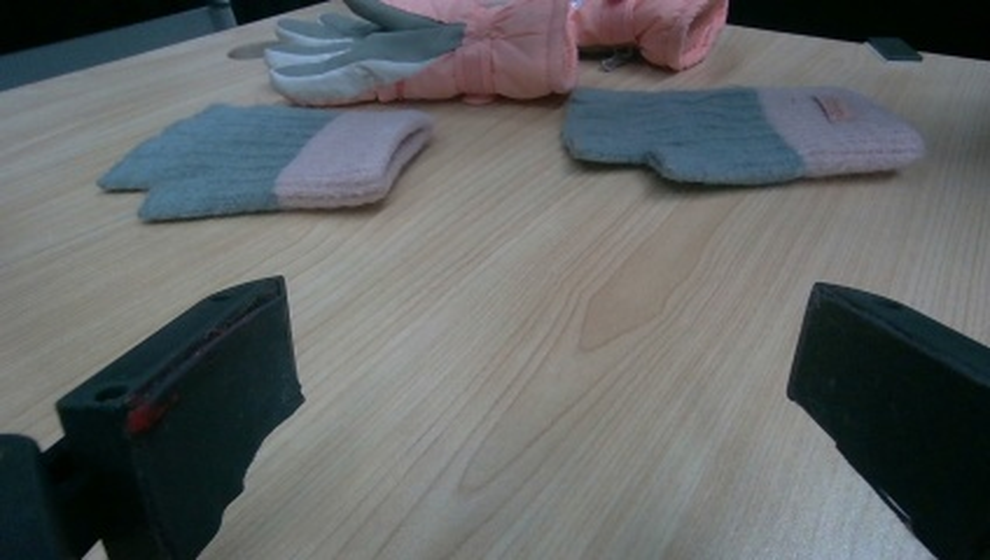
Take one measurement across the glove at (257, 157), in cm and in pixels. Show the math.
True size: about 16.1 cm
Endpoints: (109, 169), (424, 145)
Size in pixels = sqrt((424 - 109)^2 + (169 - 145)^2) = 316 px
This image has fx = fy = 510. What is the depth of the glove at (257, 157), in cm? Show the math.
Depth = focal length * true size / size in pixels = 510 * 16.1 / 316 = 26.0 cm
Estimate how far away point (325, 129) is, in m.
0.26
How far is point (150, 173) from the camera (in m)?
0.25
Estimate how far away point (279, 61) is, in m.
0.33
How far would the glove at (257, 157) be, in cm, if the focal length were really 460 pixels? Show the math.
Depth = focal length * true size / size in pixels = 460 * 16.1 / 316 = 23.4 cm
